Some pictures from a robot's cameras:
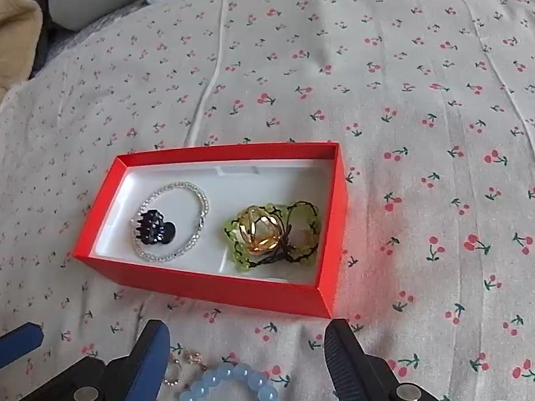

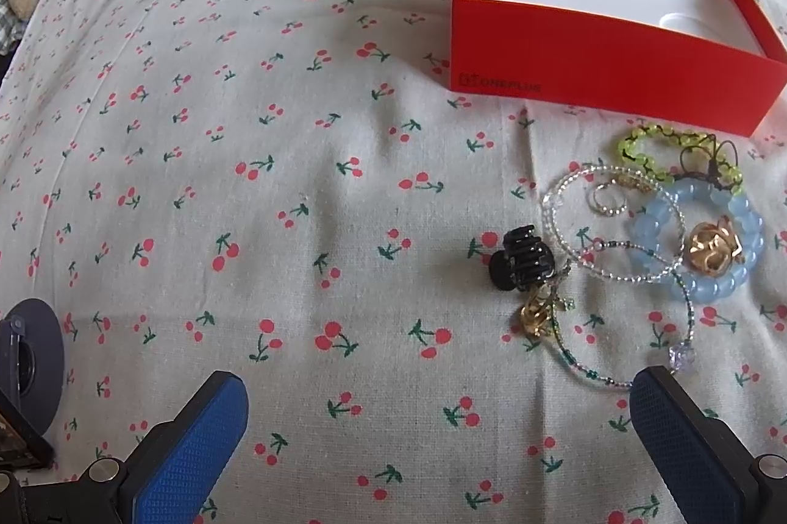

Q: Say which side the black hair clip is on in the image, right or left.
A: right
